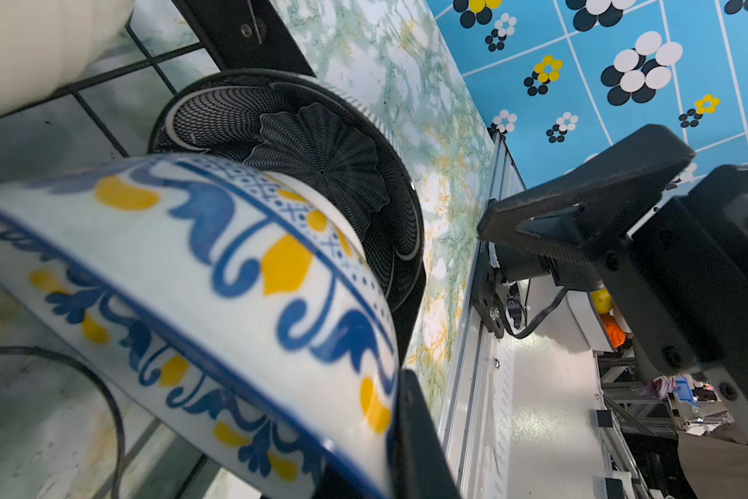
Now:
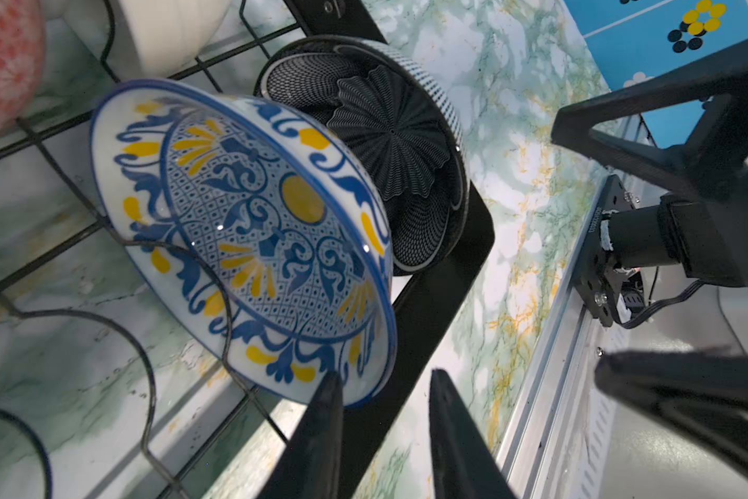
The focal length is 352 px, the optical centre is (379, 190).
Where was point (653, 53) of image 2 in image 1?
[514, 95]
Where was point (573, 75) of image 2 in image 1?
[458, 110]
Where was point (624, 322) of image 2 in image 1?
[514, 333]
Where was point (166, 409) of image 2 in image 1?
out of view
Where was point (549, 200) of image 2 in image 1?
[449, 226]
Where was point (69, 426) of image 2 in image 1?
out of view
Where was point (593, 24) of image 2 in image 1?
[469, 66]
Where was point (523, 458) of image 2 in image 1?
hidden
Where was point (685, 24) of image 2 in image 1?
[536, 74]
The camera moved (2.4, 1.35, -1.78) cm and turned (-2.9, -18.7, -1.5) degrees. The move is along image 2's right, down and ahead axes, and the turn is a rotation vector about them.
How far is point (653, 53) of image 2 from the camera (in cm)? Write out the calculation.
Match in image 1: (514, 95)
Lens distortion: small, but non-square pixels can throw off triangulation
Estimated depth ≈ 55.6 cm
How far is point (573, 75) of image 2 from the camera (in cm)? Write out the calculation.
Match in image 1: (458, 110)
Lens distortion: small, but non-square pixels can throw off triangulation
Estimated depth ≈ 50.4 cm
